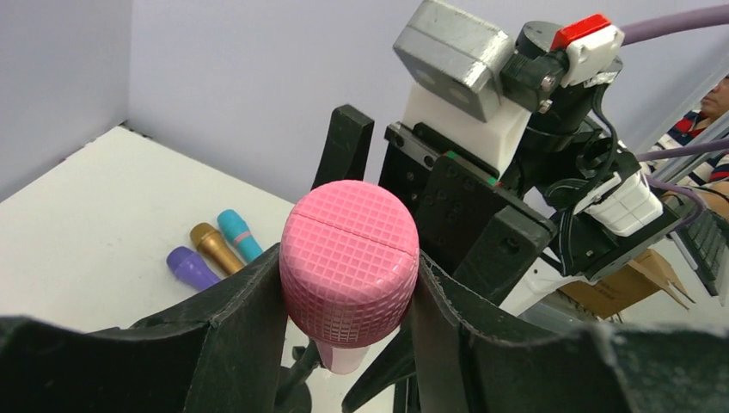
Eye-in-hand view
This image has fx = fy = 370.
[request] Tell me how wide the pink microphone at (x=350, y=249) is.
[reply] 2.0 in
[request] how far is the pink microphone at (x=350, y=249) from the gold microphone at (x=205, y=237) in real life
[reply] 23.9 in
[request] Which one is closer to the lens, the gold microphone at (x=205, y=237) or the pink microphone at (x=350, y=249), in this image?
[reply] the pink microphone
